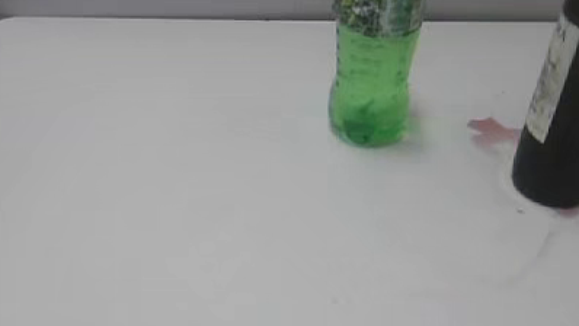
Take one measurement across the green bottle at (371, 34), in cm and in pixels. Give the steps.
True span ≈ 6.1 cm
Edges: (336, 29), (418, 41)
Span in the image = √((418 − 336)² + (41 − 29)²) = 83 px
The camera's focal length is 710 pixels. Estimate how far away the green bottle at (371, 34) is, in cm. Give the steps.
Depth = focal length × true span / span in the image = 710 × 6.1 / 83 = 52.2 cm
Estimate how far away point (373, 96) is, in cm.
55.2
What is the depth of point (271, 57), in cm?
67.8
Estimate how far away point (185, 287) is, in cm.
47.9
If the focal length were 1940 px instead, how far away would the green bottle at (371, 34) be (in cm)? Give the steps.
Depth = focal length × true span / span in the image = 1940 × 6.1 / 83 = 142.6 cm
